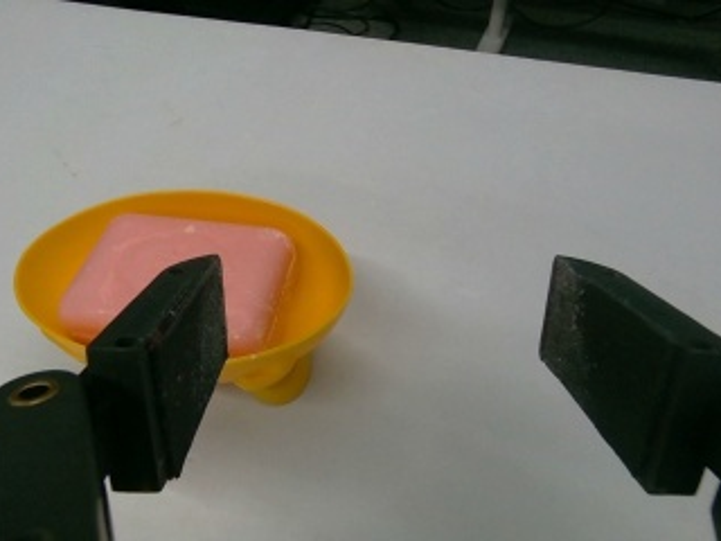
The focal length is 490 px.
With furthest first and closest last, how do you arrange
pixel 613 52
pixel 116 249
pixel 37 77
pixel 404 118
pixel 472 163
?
pixel 613 52 > pixel 37 77 > pixel 404 118 > pixel 472 163 > pixel 116 249

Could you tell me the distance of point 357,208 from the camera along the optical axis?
260 millimetres

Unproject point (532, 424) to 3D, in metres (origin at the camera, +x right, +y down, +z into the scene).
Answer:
(0.067, 0.060, 0.191)

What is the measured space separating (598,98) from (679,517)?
236 millimetres

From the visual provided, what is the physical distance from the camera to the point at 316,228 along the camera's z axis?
0.19 metres

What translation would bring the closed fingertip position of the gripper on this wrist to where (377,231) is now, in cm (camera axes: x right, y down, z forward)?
(0.3, -2.7, 13.8)

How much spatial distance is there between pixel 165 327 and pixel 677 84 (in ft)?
1.16

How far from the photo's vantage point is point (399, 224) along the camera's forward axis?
9.94 inches

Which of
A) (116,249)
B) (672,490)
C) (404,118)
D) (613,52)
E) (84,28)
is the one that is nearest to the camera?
(672,490)

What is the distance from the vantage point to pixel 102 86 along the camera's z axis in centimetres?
34.0

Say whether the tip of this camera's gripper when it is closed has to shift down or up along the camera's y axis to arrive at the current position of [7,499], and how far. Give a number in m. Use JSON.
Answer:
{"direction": "down", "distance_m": 0.017}

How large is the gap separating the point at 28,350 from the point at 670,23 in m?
2.02

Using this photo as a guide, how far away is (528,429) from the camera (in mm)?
190

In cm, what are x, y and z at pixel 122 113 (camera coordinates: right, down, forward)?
(-15.9, -10.5, 32.0)

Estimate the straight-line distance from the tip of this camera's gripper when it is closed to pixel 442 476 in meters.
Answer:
0.10

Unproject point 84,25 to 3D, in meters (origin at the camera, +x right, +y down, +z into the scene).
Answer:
(-0.227, -0.201, 0.391)

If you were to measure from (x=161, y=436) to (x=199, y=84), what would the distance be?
317mm

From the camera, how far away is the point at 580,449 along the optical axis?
0.608 feet

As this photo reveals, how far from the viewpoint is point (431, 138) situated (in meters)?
0.29

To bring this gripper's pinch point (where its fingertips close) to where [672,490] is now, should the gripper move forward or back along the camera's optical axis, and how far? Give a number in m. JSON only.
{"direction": "back", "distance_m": 0.039}

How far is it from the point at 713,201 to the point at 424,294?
0.16 m

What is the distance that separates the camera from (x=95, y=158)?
0.972ft

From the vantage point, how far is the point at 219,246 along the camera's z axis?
180 mm

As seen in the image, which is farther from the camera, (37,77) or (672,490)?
(37,77)

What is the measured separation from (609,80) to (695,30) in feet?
5.62

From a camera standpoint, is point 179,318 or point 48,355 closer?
point 179,318

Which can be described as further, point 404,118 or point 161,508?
point 404,118
